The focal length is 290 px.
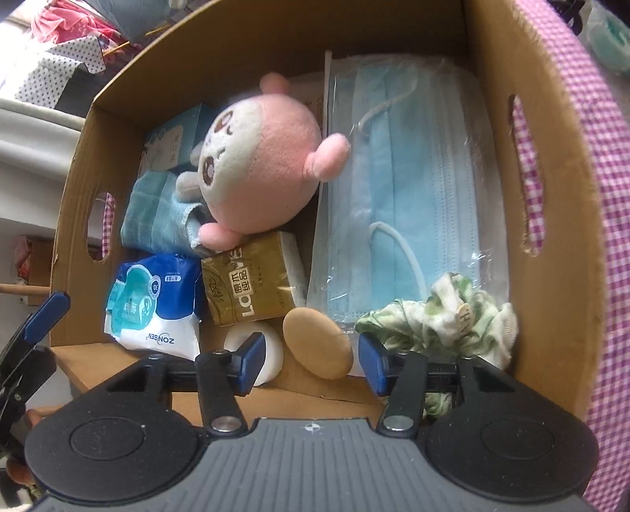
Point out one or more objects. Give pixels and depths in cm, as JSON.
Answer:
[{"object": "tan round puff", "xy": [317, 343], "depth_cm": 16.8}, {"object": "folded blue towel", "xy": [158, 221], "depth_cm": 24.5}, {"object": "blue-white wipes pack", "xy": [158, 311], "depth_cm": 21.7}, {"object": "cardboard box", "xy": [547, 221], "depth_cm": 8.3}, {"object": "green-white scrunchie", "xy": [445, 319], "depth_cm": 11.7}, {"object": "gold tissue pack", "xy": [252, 288], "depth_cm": 18.9}]

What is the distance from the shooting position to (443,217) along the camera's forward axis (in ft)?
0.50

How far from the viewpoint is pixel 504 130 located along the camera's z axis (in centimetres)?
12.1

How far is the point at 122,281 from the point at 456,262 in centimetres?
29.1

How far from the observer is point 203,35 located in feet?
0.52

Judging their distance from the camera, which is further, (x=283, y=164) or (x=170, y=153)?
(x=170, y=153)

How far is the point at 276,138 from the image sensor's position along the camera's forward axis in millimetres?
148

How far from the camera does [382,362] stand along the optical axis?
0.10 m

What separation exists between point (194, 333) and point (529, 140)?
0.24m

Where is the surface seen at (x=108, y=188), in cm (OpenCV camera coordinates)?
(-22.8, -9.1, 26.0)

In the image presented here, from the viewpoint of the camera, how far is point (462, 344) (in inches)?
4.60

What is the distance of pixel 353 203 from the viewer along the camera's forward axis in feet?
0.57

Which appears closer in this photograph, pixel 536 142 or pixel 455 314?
pixel 536 142

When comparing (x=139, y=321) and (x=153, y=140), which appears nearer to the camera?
(x=139, y=321)

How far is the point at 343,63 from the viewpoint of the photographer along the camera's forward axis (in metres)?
0.17

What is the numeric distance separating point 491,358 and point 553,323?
0.122ft

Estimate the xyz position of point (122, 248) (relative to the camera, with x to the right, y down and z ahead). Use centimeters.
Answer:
(-21.8, -2.4, 28.4)

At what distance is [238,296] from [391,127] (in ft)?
0.48
